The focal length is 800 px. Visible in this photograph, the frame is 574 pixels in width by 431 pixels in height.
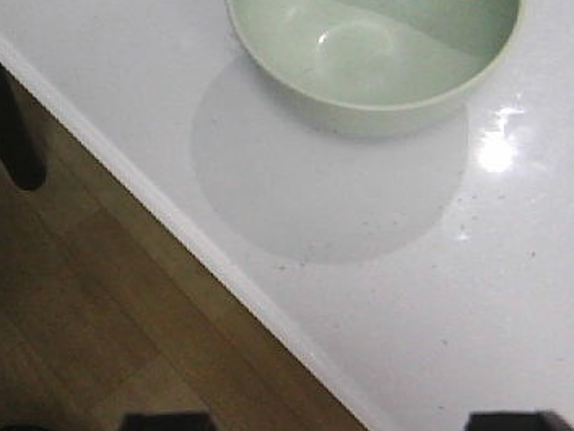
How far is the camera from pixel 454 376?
1.121 feet

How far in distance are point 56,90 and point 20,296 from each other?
0.861m

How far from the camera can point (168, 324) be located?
117.6 centimetres

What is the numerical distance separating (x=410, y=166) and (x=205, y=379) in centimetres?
81.0

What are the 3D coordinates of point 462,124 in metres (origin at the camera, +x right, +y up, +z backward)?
(0.088, 0.045, -0.399)

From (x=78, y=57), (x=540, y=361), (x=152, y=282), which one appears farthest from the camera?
(x=152, y=282)

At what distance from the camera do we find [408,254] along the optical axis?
36.8 cm

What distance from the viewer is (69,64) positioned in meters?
0.421

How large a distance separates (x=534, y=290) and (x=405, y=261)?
60 millimetres

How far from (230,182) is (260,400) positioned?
2.559 feet

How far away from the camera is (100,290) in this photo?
1.205 m

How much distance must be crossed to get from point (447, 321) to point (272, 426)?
79.2cm

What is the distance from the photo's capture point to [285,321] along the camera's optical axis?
0.356 m

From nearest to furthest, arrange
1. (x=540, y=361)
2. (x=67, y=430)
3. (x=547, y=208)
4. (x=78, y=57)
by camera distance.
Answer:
(x=540, y=361) → (x=547, y=208) → (x=78, y=57) → (x=67, y=430)

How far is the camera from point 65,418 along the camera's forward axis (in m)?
1.122

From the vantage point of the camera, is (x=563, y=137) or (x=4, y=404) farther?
(x=4, y=404)

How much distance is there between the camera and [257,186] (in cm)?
38.6

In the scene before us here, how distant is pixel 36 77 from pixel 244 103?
4.23 inches

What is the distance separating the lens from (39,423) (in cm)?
112.1

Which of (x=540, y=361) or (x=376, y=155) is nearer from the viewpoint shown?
(x=540, y=361)

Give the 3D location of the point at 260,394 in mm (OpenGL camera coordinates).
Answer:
(-37, -252, -1121)

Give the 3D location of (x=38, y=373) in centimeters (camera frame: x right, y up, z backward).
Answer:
(-35.4, -22.6, -115.5)

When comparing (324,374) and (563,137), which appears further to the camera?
(563,137)
